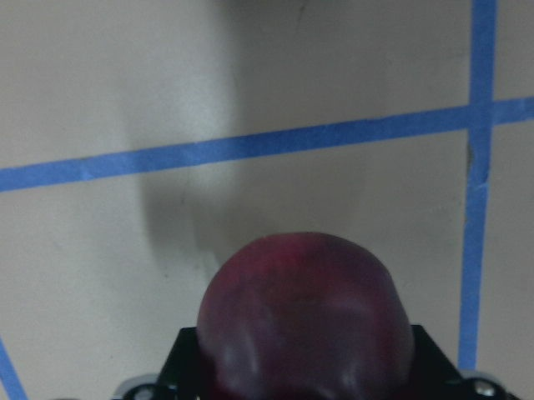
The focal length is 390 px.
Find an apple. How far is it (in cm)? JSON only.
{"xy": [303, 321], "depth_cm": 13.9}
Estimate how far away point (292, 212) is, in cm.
18.4
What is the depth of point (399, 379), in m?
0.13
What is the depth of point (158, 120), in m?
0.17
